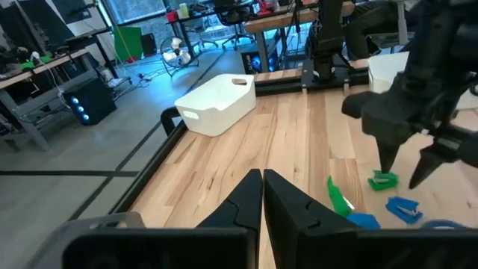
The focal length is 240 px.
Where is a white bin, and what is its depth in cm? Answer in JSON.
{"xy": [221, 97], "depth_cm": 72.3}
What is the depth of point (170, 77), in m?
4.19
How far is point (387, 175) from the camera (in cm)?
35.8
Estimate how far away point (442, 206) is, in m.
0.31
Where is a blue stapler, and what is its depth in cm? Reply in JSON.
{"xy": [400, 205], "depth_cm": 30.6}
